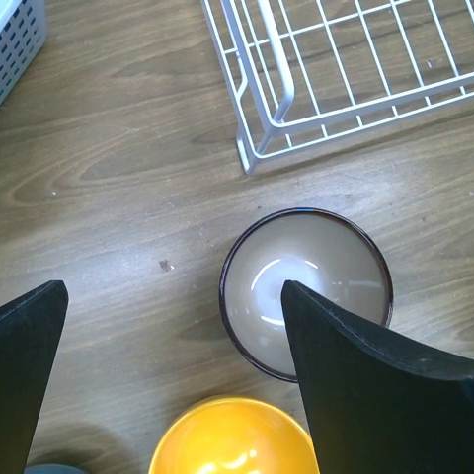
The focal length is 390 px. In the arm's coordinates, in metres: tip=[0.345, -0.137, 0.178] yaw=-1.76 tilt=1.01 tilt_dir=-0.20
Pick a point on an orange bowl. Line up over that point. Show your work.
Orange bowl: at (231, 439)
Where the gripper would land: (181, 292)
Error right in the picture ≈ 0.037 m
Error up in the picture ≈ -0.108 m
Picture right, in the arm's axes = (cos(yaw), sin(yaw)) = (cos(-1.76), sin(-1.76)) = (-0.188, -0.982)
Picture up, in the arm's axes = (-sin(yaw), cos(yaw)) = (0.982, -0.188)
Move = error right × picture right + error up × picture up = 0.037 × (-0.188, -0.982) + (-0.108) × (0.982, -0.188) = (-0.113, -0.016) m
Target = tip + move = (0.345, -0.137) + (-0.113, -0.016) = (0.232, -0.153) m
Length of the move = √((-0.113)² + (-0.016)²) = 0.114 m
Lined up before the move (within 0.02 m)? 0.114 ≥ 0.02, so no
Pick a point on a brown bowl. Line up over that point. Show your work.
Brown bowl: at (266, 267)
Where the gripper would land: (181, 292)
Error right in the picture ≈ 0.068 m
Error up in the picture ≈ 0.019 m
Picture right, in the arm's axes = (cos(yaw), sin(yaw)) = (cos(-1.76), sin(-1.76)) = (-0.188, -0.982)
Picture up, in the arm's axes = (-sin(yaw), cos(yaw)) = (0.982, -0.188)
Move = error right × picture right + error up × picture up = 0.068 × (-0.188, -0.982) + 0.019 × (0.982, -0.188) = (0.006, -0.070) m
Target = tip + move = (0.345, -0.137) + (0.006, -0.070) = (0.351, -0.207) m
Length of the move = √(0.006² + (-0.070)²) = 0.070 m
Lined up before the move (within 0.02 m)? 0.070 ≥ 0.02, so no
